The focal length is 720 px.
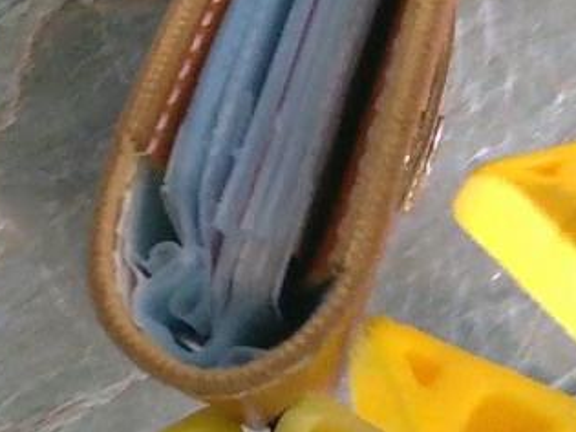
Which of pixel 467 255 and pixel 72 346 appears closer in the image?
pixel 72 346

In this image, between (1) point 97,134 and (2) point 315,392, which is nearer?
(2) point 315,392

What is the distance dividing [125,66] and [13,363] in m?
0.057

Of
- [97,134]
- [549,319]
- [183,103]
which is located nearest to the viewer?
[183,103]

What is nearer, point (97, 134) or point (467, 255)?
point (97, 134)

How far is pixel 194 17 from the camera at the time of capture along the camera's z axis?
8.7 centimetres

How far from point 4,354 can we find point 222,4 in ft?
0.252

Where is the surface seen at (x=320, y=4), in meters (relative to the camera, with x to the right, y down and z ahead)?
(0.004, -0.027, 0.090)

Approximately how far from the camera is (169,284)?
0.279ft

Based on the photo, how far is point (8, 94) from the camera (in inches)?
4.30

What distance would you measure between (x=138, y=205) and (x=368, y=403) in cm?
5.0

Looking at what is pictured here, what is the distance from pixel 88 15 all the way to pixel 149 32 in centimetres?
1.2

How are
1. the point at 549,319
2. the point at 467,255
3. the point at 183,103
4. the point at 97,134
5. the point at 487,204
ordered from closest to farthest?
1. the point at 183,103
2. the point at 97,134
3. the point at 487,204
4. the point at 467,255
5. the point at 549,319

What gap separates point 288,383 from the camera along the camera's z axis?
84mm

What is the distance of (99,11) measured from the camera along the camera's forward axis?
0.376 ft

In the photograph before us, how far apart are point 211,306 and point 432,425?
38mm

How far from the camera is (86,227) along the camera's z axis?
0.129 m

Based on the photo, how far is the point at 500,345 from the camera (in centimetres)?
27.9

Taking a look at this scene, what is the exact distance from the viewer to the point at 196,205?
86 mm

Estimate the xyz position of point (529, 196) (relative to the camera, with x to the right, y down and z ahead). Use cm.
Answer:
(4.6, -0.4, 13.9)

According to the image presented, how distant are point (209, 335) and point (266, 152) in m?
0.023

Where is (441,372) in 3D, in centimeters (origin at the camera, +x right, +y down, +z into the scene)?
(2.2, 2.3, 10.8)

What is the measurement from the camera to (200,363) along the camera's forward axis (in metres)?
0.084
